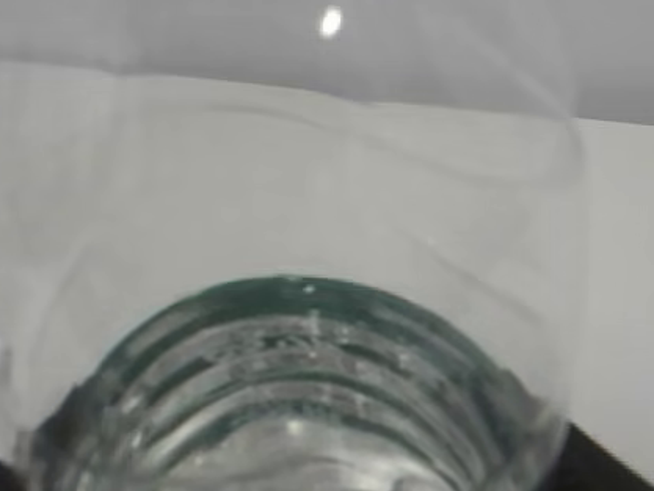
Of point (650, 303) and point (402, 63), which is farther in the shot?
point (402, 63)

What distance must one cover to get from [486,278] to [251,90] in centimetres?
18.0

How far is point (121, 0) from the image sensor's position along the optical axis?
391 millimetres

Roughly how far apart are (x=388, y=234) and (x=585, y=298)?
2.75 inches

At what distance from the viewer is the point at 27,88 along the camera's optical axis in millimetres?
387

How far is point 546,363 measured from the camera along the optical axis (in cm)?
21.1

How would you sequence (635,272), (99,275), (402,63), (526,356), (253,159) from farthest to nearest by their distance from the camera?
(402,63) → (253,159) → (99,275) → (635,272) → (526,356)

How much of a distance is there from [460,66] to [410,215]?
10.9 cm

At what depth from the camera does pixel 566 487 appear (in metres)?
0.085

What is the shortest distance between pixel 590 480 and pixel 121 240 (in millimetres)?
223

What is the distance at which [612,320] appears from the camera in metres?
0.223

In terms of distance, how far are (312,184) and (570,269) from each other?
10.4 cm

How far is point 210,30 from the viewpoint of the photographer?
0.385m

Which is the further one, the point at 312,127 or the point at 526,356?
the point at 312,127

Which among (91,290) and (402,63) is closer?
(91,290)

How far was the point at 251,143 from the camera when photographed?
33.2 cm

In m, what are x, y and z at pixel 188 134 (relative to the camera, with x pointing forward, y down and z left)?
(0.343, -0.050, 0.062)

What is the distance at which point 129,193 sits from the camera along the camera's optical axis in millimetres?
307

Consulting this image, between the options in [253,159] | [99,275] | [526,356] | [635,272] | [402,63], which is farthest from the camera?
[402,63]

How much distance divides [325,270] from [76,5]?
23.5cm

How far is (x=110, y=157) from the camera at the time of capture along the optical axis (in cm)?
33.0

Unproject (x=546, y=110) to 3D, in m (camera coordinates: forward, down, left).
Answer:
(0.347, -0.060, -0.098)

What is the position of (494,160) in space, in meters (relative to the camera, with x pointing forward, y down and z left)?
(0.304, -0.033, -0.066)
